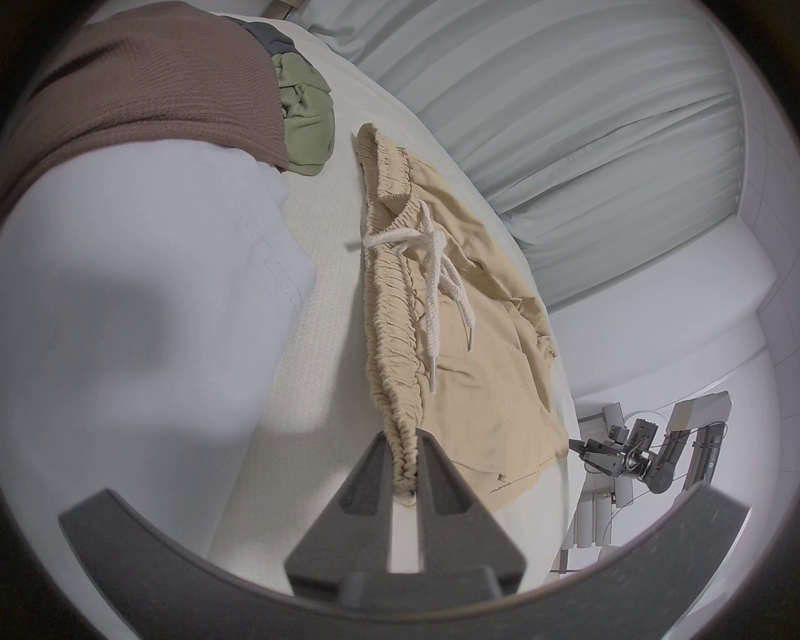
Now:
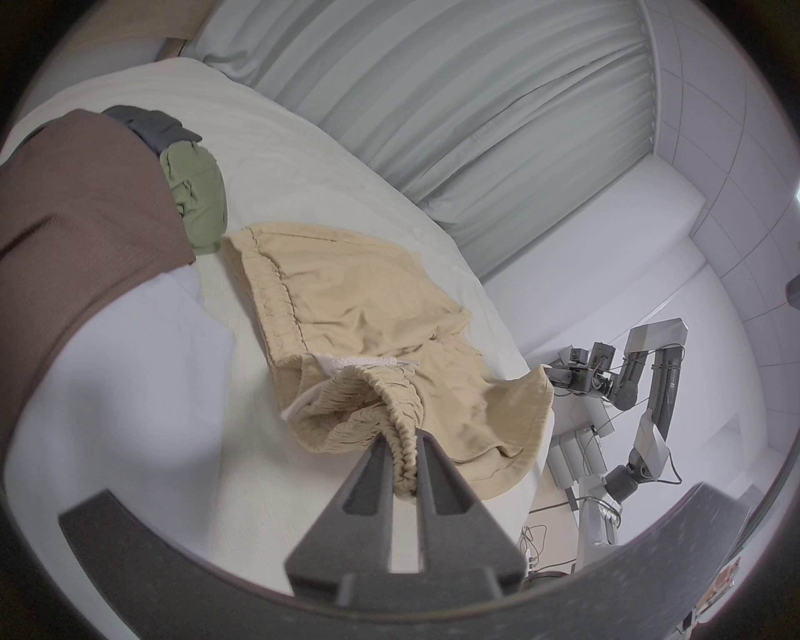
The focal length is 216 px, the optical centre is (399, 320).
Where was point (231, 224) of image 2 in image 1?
[335, 156]
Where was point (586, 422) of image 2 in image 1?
[608, 488]
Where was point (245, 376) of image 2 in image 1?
[316, 342]
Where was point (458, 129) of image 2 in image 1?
[555, 147]
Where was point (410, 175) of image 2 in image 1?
[498, 184]
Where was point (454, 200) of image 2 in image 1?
[537, 220]
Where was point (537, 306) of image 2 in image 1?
[595, 352]
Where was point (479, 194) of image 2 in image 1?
[564, 219]
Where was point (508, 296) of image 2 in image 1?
[568, 333]
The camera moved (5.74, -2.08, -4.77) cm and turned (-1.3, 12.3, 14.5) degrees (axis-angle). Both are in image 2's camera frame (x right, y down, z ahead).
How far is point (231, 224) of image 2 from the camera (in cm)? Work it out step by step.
In image 1: (335, 156)
Lens distortion: too large to triangulate
Depth ~ 18.0 cm
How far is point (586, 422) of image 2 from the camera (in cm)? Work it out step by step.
In image 1: (608, 488)
Lens distortion: too large to triangulate
Depth ~ 185.0 cm
